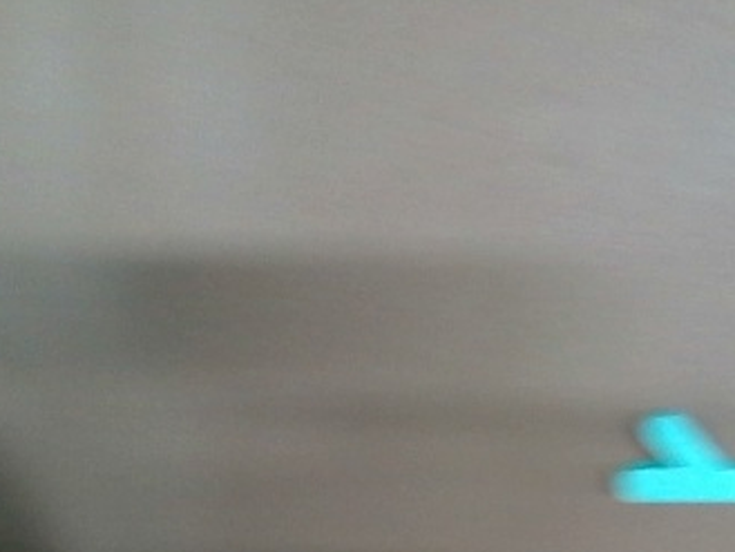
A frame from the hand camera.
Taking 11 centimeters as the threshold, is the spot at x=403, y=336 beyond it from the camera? yes
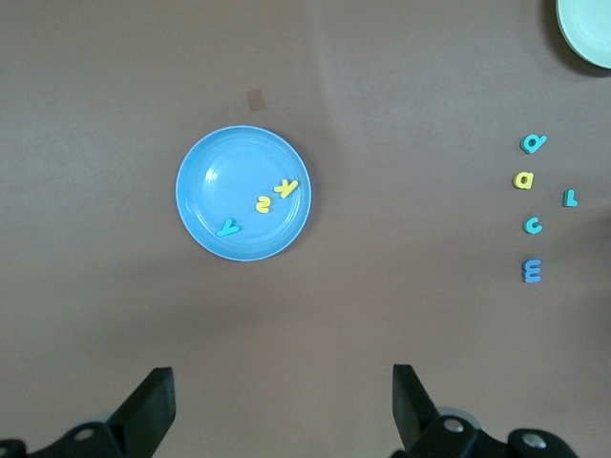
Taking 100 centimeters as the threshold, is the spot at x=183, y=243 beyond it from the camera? no
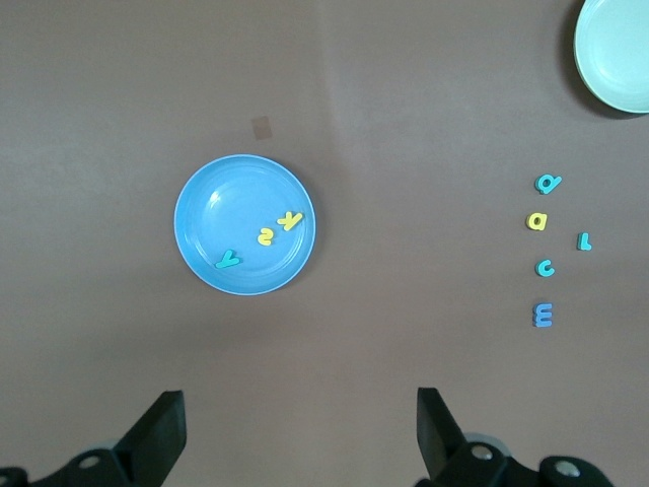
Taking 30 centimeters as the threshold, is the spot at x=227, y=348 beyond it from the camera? yes
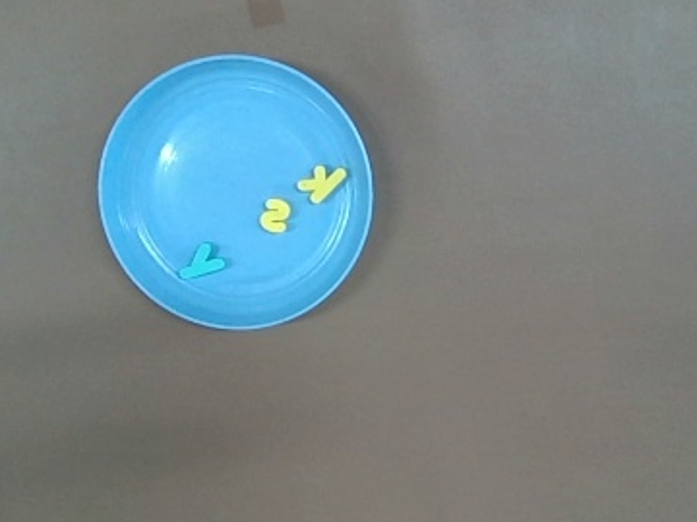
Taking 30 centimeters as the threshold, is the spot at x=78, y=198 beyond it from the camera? yes
